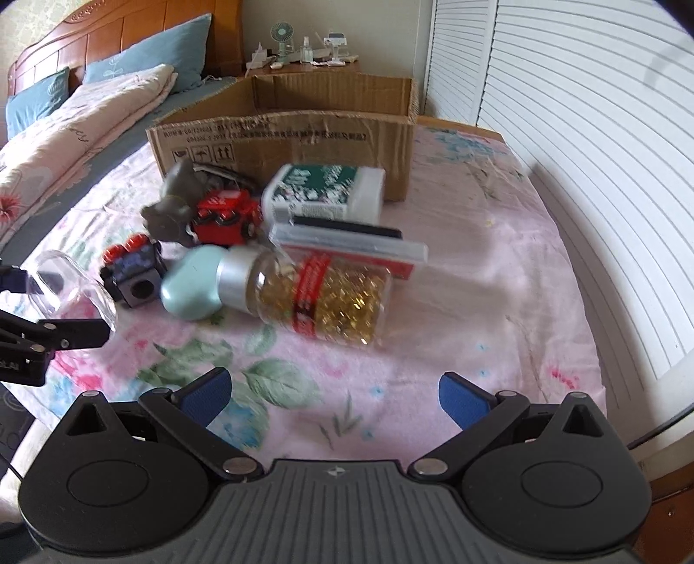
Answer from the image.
Input: Tell me how far into the scene point <471, 266> sits, measured from the camera. (Unit: meters)
Output: About 0.224 m.
Input: How far from the camera would you say the capsule bottle @ <321, 295> is, in meters?
Output: It's roughly 0.156 m from the lens.
Input: Depth order question: does point <321, 399> come after the green label @ <325, 191> going away from the camera? Answer yes or no.
Output: no
Input: What's the as-the-crow-flies distance from the capsule bottle @ <321, 295> to the green label @ <325, 191>, in meters?
Output: About 0.093 m, straight-line.
Input: How far away does point <266, 106> sit from the point where this was shot, in meters?
Output: Roughly 0.437 m from the viewpoint.
